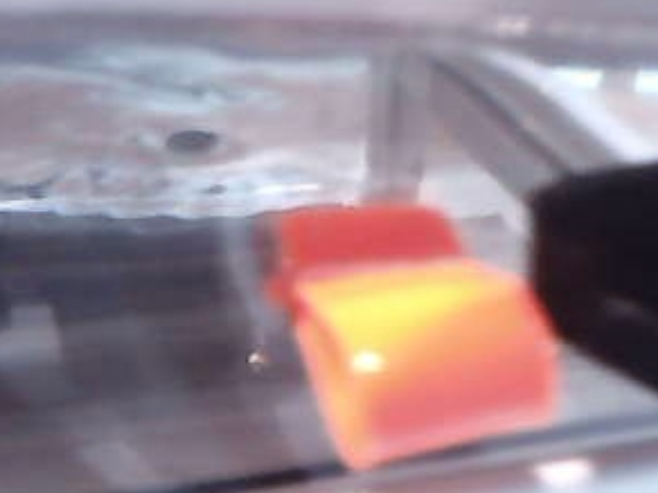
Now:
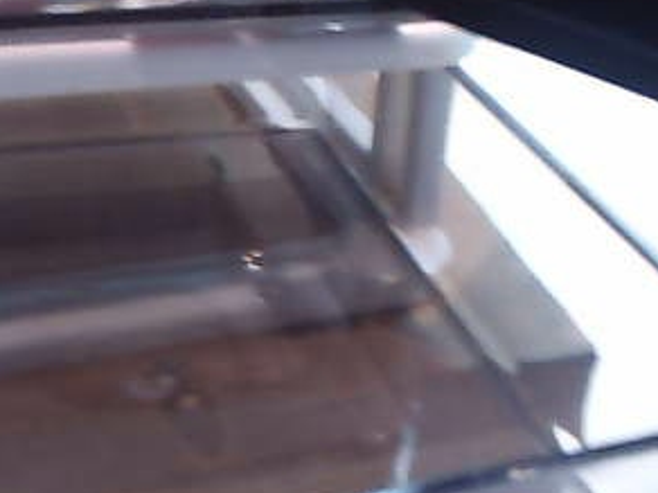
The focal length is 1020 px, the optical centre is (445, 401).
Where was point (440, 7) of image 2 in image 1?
moved
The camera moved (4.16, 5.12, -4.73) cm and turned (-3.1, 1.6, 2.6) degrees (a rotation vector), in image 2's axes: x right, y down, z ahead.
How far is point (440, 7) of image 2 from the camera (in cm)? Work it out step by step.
Same point in image 1: it moved, so can't triangulate
Depth by eye ≈ 13.4 cm
